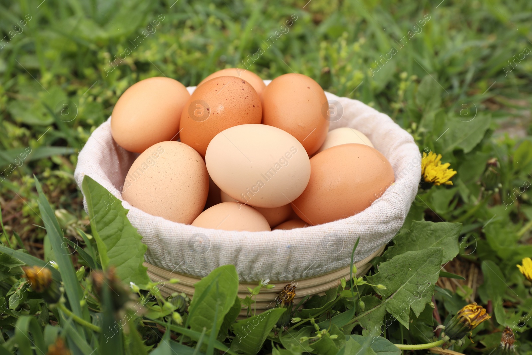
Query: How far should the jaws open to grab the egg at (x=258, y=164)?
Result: About 0.044 m.
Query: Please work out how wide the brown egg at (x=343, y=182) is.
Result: About 0.040 m.
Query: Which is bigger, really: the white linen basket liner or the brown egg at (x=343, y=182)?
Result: The white linen basket liner.
